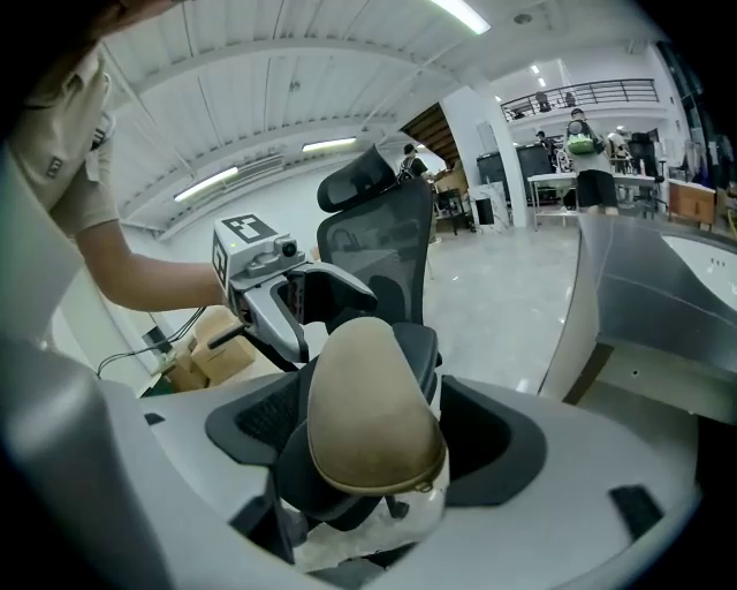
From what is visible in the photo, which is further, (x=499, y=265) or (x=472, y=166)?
(x=472, y=166)

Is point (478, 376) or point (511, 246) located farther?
point (511, 246)

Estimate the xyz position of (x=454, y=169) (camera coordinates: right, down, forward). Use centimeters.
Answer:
(169.8, -240.8, 281.6)

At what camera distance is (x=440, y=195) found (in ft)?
9.878

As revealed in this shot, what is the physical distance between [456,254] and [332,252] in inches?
83.18

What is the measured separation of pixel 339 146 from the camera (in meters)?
3.687

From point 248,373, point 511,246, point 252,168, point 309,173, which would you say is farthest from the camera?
point 309,173

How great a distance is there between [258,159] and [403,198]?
4033 millimetres

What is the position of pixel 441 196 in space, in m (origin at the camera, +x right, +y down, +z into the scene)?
(1.437, -1.870, 3.013)

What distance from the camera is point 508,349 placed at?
32.39 inches

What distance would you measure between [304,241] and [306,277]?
441.7cm

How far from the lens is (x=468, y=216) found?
3.076 m

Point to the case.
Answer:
(371,402)

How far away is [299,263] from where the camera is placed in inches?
8.18

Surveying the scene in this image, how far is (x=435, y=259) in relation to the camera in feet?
7.654

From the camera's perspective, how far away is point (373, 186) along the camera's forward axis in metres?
0.532

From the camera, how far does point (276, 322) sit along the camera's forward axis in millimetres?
133

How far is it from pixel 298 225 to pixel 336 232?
12.812 feet
